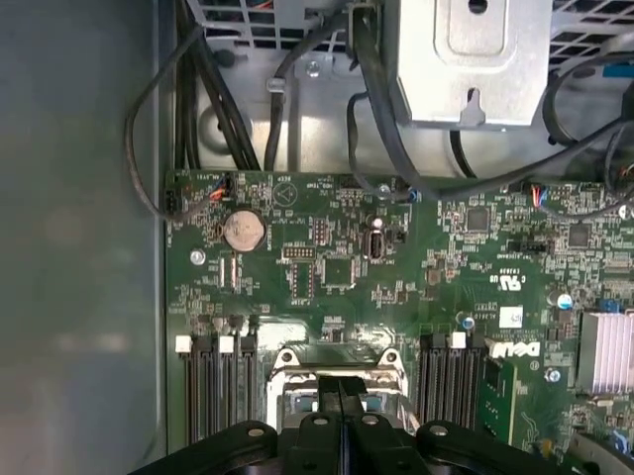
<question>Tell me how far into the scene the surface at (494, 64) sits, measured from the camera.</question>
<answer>0.122 m</answer>
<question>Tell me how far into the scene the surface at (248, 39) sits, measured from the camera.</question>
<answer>0.190 m</answer>
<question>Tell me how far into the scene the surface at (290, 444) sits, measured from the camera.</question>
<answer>0.101 m</answer>
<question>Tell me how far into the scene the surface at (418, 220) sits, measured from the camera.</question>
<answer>0.209 m</answer>
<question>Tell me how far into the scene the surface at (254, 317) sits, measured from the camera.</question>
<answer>0.207 m</answer>
